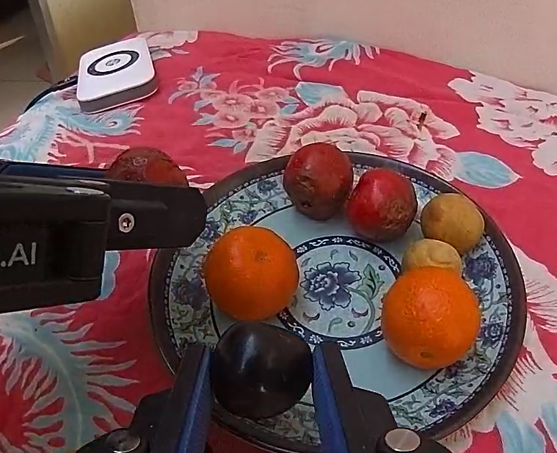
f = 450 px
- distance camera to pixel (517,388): 5.7 inches.
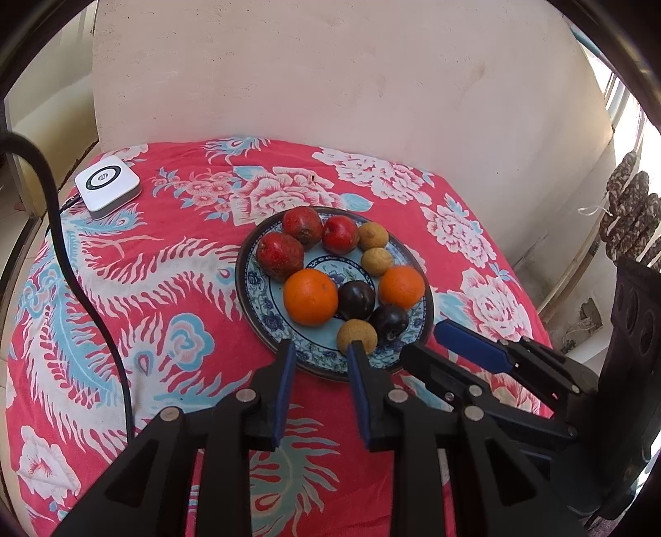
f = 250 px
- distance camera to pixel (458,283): 9.2 inches.
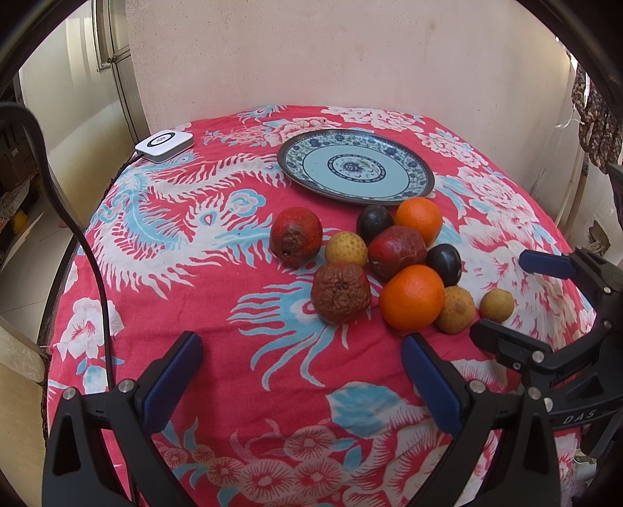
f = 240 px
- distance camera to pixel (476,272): 5.5 inches.
